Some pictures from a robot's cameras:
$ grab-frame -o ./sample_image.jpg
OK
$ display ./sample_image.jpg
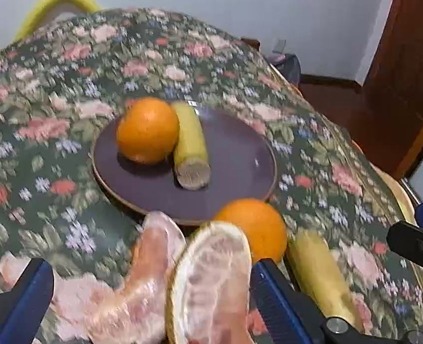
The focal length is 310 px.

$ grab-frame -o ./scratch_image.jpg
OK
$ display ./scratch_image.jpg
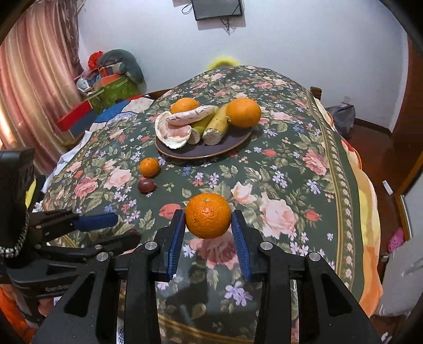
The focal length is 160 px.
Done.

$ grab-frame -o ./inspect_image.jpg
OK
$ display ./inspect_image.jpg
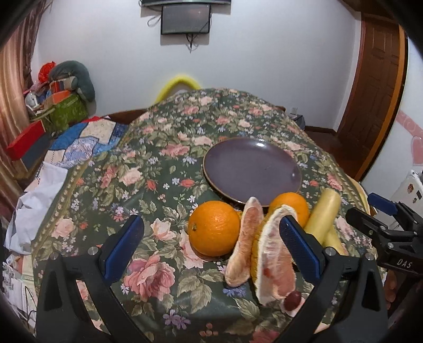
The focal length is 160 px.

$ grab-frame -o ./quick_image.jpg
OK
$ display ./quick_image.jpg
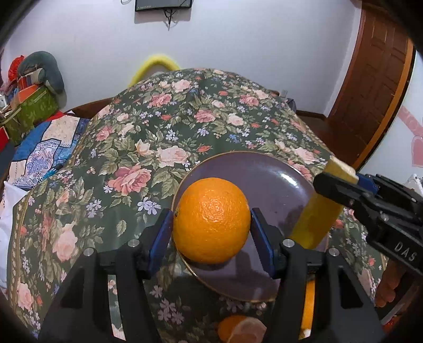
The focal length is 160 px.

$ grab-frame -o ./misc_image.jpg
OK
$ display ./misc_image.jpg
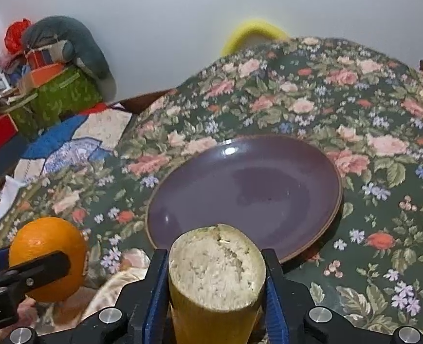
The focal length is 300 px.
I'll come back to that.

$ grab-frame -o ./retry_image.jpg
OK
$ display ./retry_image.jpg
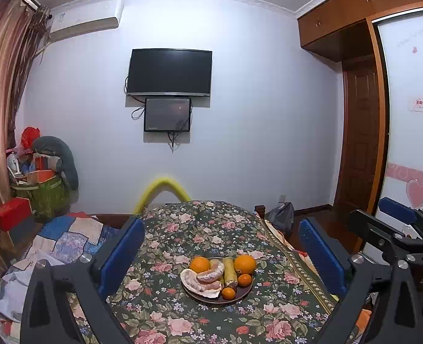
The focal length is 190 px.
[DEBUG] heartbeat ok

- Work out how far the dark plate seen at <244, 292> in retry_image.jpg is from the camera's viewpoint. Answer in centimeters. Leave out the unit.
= 40.3
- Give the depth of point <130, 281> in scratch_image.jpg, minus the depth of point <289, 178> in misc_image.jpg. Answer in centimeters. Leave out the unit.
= -25.7
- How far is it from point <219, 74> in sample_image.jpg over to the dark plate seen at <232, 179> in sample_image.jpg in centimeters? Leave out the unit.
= 27.9
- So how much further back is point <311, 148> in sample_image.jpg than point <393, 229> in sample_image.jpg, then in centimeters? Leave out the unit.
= 26.6
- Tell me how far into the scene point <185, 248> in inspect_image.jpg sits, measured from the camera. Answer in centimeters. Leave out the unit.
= 18.5
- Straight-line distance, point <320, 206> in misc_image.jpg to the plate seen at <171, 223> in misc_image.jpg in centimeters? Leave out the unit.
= 14.4
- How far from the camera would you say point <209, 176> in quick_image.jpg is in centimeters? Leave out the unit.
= 20.7
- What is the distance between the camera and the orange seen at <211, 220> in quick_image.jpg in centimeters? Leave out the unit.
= 9.3
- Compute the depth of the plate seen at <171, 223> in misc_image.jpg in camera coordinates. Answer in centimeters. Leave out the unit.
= 29.7
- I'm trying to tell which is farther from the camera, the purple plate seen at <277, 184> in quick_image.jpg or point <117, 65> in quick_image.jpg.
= point <117, 65> in quick_image.jpg
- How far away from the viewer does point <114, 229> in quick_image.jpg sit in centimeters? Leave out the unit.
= 14.6
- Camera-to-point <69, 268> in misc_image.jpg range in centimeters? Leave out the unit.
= 18.5
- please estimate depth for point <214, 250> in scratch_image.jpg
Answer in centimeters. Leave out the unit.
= 15.9
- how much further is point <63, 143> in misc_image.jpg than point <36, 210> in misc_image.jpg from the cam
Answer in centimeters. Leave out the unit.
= 56.5
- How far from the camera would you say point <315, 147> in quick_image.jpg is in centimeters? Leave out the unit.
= 33.4
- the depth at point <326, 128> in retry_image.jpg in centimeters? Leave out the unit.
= 196.1
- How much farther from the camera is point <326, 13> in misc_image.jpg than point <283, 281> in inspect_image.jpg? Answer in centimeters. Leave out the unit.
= 109.5
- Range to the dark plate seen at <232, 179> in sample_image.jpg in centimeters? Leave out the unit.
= 32.3
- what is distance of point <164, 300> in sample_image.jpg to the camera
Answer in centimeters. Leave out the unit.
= 17.8
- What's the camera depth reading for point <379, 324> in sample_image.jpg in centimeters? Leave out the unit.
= 21.9
